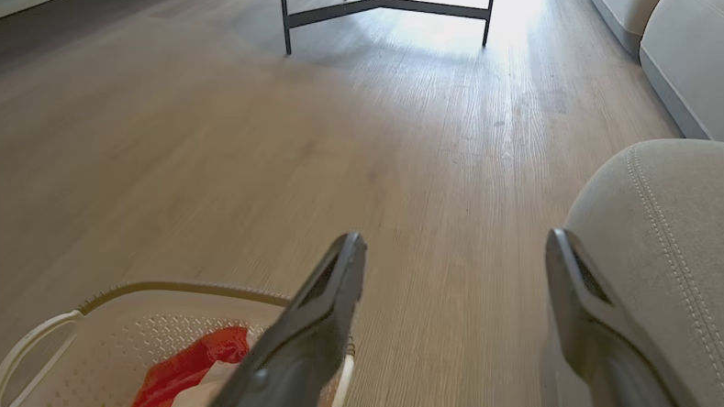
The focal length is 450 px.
If I'm looking through this camera, how far away is point 269,258?
[1] 104 inches
[2] 57 inches
[3] 17 inches
[4] 31 inches
-> [4]
From the camera, how far is point 38,385?
[1] 19 inches
[2] 13 inches
[3] 28 inches
-> [1]
Tell me the distance between the camera and point 386,159.
[1] 40 inches
[2] 88 inches
-> [1]
Determine whether point 524,244 is positioned farther from the camera than point 126,306.
[1] No
[2] Yes
-> [2]
